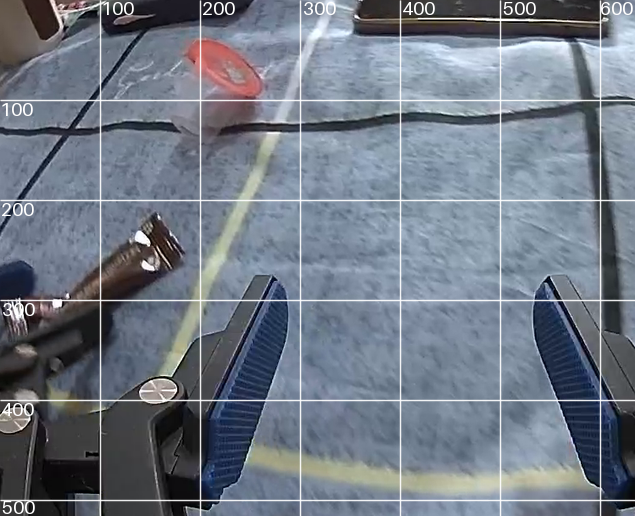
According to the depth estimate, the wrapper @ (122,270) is 8.6 in from the camera.
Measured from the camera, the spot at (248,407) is 3.8 in away.
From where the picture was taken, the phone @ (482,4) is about 10.9 in away.
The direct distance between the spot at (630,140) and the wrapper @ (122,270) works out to 8.8 in.
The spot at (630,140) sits 7.4 in from the camera.
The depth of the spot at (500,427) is 5.9 in.
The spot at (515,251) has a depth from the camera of 7.2 in.
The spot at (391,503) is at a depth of 5.7 in.
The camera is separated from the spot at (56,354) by 6.7 in.
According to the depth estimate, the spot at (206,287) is 8.3 in from the camera.
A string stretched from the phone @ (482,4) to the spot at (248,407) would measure 11.0 in.
